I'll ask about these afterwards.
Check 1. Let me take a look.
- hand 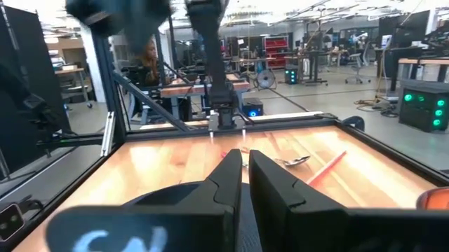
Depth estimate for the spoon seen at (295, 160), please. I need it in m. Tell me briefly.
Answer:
About 0.54 meters from the camera.
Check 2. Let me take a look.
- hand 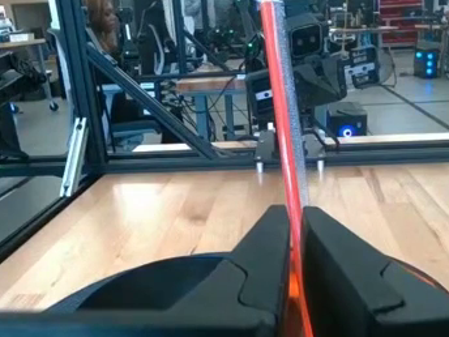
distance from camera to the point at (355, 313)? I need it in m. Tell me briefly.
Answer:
I'd estimate 0.07 meters.
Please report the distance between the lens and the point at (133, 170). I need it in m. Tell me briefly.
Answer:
Estimated at 0.76 meters.
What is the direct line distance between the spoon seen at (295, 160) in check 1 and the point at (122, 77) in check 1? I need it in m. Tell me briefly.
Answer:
I get 0.53 meters.
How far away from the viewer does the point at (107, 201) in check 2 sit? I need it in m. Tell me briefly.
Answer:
Depth: 0.65 meters.
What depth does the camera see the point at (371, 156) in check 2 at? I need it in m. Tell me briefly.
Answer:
The point at (371, 156) in check 2 sits about 0.72 meters away.
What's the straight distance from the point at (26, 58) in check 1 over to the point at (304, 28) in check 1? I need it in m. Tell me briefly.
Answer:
It's about 4.09 meters.
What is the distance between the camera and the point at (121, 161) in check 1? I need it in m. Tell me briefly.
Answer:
0.60 meters or so.
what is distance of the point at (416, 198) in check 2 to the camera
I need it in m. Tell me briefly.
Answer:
I'd estimate 0.58 meters.
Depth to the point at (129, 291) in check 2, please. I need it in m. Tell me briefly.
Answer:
0.39 meters, roughly.
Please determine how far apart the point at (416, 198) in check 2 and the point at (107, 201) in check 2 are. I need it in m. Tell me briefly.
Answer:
~0.45 meters
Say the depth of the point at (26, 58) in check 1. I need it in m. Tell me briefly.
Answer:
Somewhere near 1.99 meters.
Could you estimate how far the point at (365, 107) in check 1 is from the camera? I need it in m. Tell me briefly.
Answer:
Somewhere near 3.32 meters.
